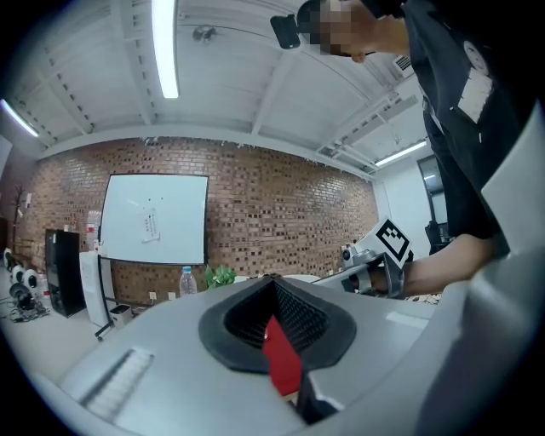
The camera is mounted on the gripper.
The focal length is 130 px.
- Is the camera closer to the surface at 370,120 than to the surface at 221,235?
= no
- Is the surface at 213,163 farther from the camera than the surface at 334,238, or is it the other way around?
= surface at 334,238
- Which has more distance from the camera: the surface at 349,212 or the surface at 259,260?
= surface at 349,212
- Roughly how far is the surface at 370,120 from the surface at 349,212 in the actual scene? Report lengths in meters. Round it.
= 2.0
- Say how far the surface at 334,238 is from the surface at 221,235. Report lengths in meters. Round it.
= 2.0
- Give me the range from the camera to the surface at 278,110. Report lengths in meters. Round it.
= 1.7
